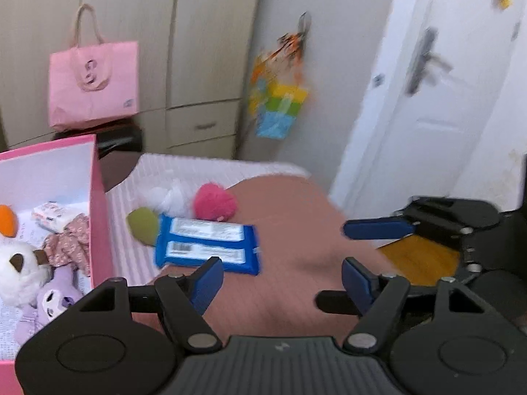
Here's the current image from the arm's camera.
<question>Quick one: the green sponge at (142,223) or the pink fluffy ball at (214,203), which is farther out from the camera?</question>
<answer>The pink fluffy ball</answer>
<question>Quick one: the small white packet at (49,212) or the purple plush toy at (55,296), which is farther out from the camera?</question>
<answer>The small white packet</answer>
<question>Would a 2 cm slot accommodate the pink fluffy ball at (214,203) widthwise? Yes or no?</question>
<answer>No</answer>
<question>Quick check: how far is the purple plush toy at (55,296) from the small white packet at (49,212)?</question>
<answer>13.9 cm</answer>
